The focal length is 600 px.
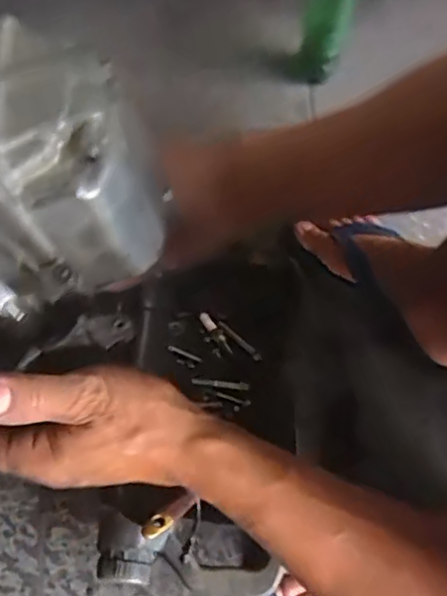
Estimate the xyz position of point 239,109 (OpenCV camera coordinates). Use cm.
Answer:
(2.0, -24.4, 81.4)

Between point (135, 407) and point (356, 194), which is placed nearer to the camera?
point (135, 407)

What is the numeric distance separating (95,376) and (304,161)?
20.9 centimetres

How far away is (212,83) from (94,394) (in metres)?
0.622

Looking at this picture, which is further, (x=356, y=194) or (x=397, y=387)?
(x=397, y=387)

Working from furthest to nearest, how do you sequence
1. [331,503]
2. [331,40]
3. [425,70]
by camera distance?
[331,40]
[425,70]
[331,503]

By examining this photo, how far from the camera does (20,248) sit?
271 mm

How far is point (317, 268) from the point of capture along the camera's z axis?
0.676 meters

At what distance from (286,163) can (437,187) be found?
10.4 centimetres

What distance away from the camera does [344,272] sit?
0.674m

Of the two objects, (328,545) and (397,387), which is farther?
(397,387)

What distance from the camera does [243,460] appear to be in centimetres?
31.0

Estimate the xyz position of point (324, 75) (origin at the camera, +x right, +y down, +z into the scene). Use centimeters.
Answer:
(13.2, -28.9, 82.7)

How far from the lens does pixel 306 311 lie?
2.234 feet

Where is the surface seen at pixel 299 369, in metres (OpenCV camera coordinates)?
(0.086, 0.082, 0.678)

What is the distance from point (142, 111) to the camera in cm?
78.0

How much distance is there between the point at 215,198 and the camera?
413 mm

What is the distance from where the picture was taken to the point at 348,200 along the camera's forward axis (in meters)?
0.426

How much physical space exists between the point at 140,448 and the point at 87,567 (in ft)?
1.018

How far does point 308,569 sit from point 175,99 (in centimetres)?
65.1

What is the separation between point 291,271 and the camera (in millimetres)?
677

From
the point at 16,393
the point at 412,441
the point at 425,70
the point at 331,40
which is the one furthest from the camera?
the point at 331,40

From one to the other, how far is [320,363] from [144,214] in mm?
427
